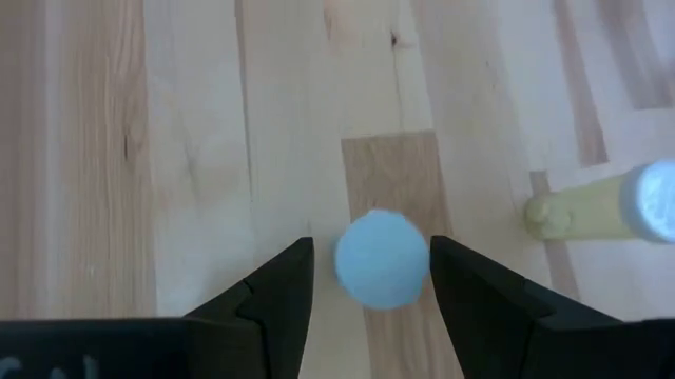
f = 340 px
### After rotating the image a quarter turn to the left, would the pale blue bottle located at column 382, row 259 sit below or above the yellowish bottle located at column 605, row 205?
below

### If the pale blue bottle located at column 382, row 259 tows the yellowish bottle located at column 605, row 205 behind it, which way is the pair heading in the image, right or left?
left

